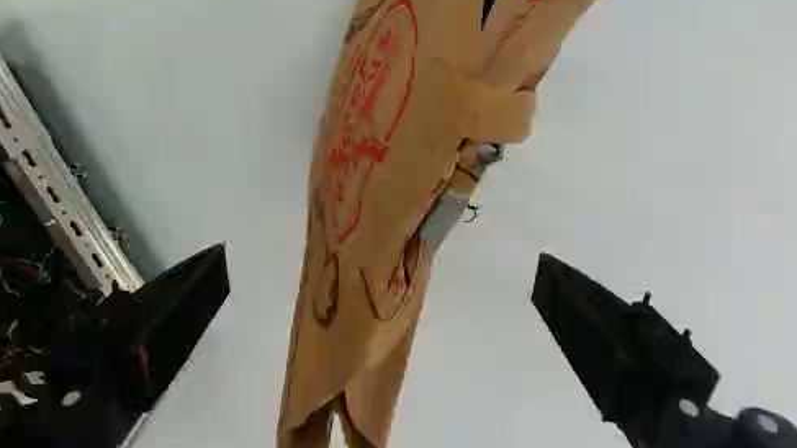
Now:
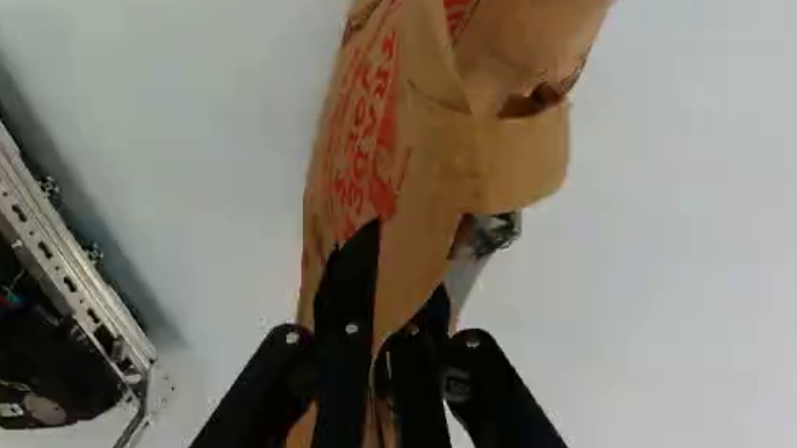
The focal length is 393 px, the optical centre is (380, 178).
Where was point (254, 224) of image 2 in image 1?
[263, 208]
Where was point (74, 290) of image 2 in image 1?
[101, 265]
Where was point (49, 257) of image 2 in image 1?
[79, 235]
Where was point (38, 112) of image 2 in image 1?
[67, 105]
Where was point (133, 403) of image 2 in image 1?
hidden
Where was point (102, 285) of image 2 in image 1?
[125, 262]
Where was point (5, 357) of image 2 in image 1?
[37, 324]
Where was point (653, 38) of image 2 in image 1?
[616, 39]
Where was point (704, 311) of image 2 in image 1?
[670, 284]
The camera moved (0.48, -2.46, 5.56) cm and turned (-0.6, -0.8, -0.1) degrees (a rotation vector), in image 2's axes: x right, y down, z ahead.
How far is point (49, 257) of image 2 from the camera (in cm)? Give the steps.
Same point in image 1: (79, 235)
Lens distortion: small
Without the rotation = (79, 235) rotated by (0.6, 0.8, 0.1) degrees = (88, 230)
Parallax in x = 88 - 49 = 39 px
Pixels from centre = 88 - 380 = -292 px
Depth = (focal length · move right - pixels from centre · move ahead) / parallax = (393 · 0.48 - (-292) · 5.56) / 39 = (188.64 - (-1623.52)) / 39 = 1812.16 / 39 = 46.5 cm
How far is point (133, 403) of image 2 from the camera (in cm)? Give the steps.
Same point in image 1: hidden, so can't triangulate
Depth by eye ≈ 52.7 cm
